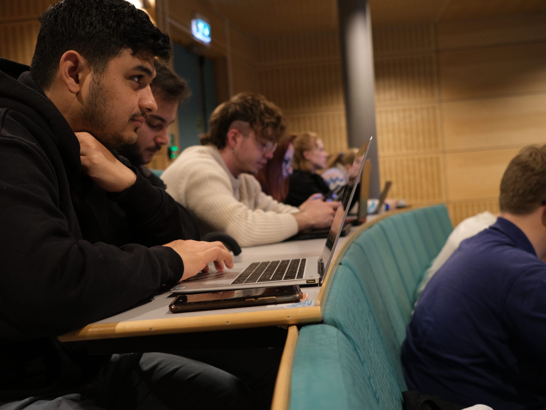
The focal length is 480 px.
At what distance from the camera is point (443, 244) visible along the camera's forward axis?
4.55 m

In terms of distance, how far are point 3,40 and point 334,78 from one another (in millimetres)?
4951

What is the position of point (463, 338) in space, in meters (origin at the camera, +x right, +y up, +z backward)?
(0.54, -0.37, -1.36)

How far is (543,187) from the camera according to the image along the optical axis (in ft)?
5.12

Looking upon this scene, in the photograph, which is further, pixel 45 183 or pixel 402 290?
pixel 402 290

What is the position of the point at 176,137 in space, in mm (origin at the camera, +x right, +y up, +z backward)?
(-1020, 705, -5034)

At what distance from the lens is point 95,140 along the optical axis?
1.07m

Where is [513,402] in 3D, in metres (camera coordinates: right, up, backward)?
(0.66, -0.54, -1.33)

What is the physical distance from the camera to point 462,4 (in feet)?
22.4

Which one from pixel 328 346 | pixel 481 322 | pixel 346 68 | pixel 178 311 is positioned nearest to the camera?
pixel 328 346

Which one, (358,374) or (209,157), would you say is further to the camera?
(209,157)

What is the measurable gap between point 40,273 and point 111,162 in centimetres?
43

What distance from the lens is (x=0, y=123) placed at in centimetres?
80

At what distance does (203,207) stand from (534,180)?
1.19 meters

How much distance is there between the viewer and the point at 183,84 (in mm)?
1971

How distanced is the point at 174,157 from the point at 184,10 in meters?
1.70

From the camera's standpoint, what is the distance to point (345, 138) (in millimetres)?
7718

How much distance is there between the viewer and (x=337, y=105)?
768cm

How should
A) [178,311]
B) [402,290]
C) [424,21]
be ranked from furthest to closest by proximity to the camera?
[424,21] > [402,290] > [178,311]

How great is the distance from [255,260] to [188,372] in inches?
15.2

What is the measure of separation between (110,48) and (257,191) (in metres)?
1.68

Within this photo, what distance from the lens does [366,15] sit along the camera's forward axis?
523 cm

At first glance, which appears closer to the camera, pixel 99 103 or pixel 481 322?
pixel 99 103
